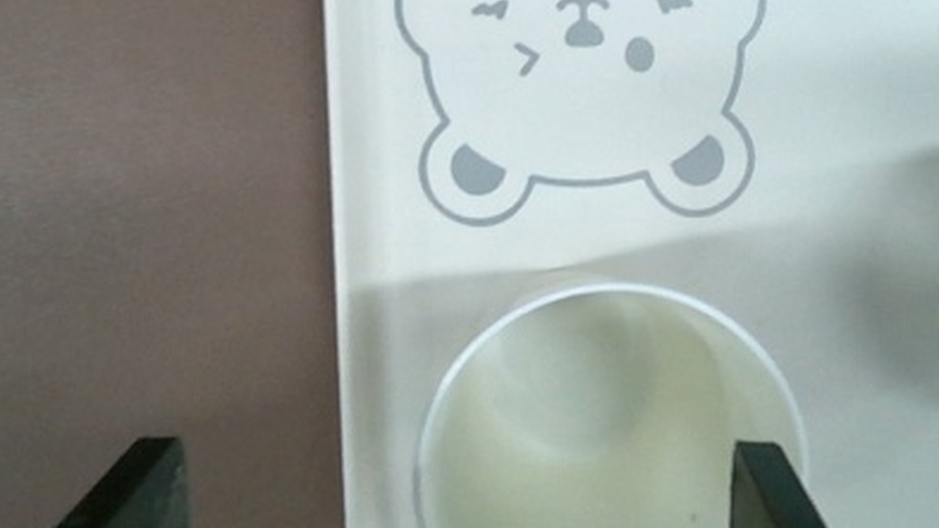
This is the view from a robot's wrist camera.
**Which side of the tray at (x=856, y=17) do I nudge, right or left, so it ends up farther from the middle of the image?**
left

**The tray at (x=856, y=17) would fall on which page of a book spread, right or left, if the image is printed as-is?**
right

